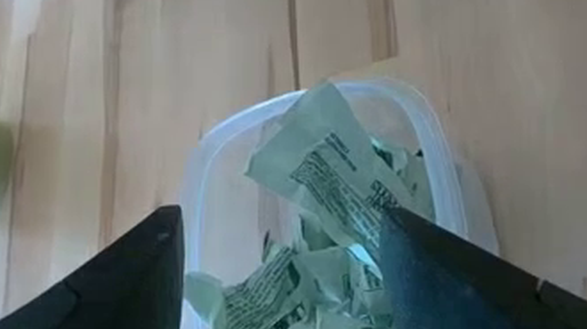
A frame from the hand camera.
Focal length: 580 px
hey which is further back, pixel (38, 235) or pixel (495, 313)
Pixel (38, 235)

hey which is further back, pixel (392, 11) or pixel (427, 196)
Pixel (392, 11)

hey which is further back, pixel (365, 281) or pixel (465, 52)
Pixel (465, 52)

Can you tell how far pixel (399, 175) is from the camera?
Approximately 14.3 centimetres

